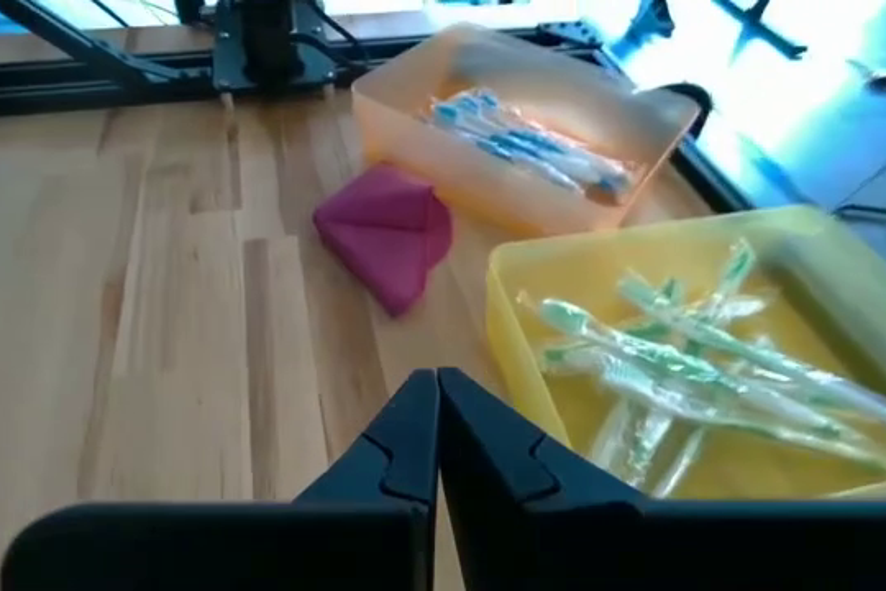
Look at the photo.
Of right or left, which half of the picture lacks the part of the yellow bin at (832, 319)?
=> left
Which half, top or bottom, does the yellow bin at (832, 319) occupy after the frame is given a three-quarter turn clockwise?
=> top
